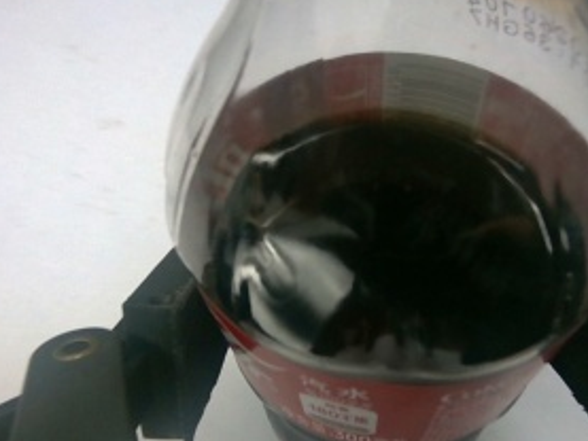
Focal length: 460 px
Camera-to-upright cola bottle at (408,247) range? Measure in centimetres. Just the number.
6
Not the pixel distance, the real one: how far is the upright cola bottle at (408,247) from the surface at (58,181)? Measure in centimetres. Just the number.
20
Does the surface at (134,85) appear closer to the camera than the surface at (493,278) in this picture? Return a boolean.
False
